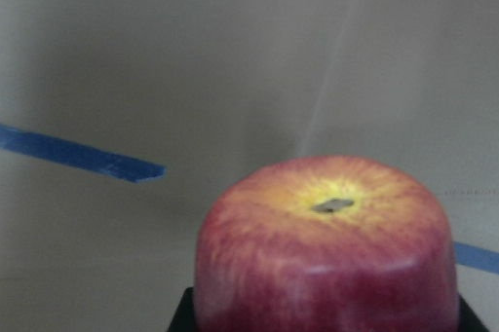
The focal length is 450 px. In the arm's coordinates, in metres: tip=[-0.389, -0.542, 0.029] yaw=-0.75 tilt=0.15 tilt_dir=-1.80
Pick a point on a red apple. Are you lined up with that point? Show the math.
Red apple: pixel (326, 275)
Where the gripper would land: (305, 257)
Gap right in the picture ≈ -0.003 m
Gap up in the picture ≈ 0.028 m, ignoring height (the point only appears below the landing spot because of the viewpoint)
Picture right, in the arm's axes = (cos(yaw), sin(yaw)) = (cos(-0.75), sin(-0.75)) = (0.732, -0.682)
Picture up, in the arm's axes = (-sin(yaw), cos(yaw)) = (0.682, 0.732)
Move = gap right * picture right + gap up * picture up = -0.003 * (0.732, -0.682) + 0.028 * (0.682, 0.732) = (0.017, 0.023) m
Goal = tip + move = (-0.389, -0.542) + (0.017, 0.023) = (-0.372, -0.519) m
Distance to move = sqrt(0.017^2 + 0.023^2) = 0.029 m
Lined up (within 0.02 m)? 0.029 >= 0.02, so no
